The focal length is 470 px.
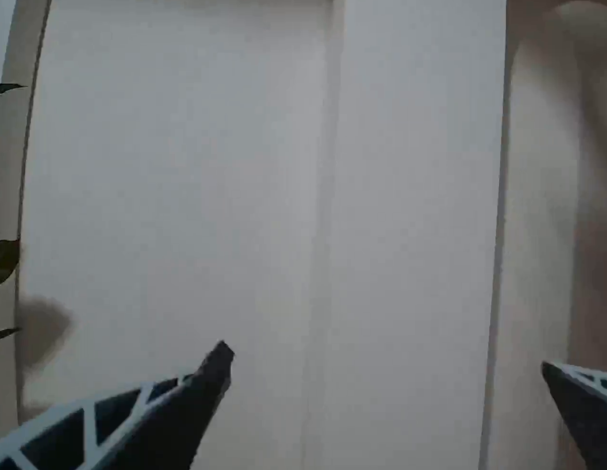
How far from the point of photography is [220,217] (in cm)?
134.4

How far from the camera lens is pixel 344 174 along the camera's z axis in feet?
3.95

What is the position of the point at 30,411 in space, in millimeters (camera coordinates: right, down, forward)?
(-751, 471, 1265)

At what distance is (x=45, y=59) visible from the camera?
1.27 meters

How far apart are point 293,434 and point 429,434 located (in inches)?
15.94

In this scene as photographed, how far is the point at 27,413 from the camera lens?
1.26 metres

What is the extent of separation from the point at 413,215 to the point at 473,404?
23.07 inches

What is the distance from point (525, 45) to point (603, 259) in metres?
0.85

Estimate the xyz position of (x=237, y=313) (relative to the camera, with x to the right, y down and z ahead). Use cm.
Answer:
(-19.4, 22.0, 135.4)

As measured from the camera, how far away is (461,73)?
125.6 cm

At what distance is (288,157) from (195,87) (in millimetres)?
316

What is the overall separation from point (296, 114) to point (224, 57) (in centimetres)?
25.3

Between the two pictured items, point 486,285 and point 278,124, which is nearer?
point 486,285

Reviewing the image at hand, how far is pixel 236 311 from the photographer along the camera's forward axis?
1.35 meters

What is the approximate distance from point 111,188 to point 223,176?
0.29m

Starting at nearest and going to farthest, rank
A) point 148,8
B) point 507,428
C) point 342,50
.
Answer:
point 342,50, point 148,8, point 507,428

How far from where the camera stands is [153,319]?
1318 mm

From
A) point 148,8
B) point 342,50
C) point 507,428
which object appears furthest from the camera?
point 507,428

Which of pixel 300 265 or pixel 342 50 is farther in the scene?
pixel 300 265

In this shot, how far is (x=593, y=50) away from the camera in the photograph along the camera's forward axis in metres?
1.56

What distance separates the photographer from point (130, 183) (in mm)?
1307

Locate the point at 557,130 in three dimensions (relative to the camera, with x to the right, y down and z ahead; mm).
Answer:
(900, -385, 1534)

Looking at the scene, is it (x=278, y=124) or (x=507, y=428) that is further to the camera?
(x=507, y=428)
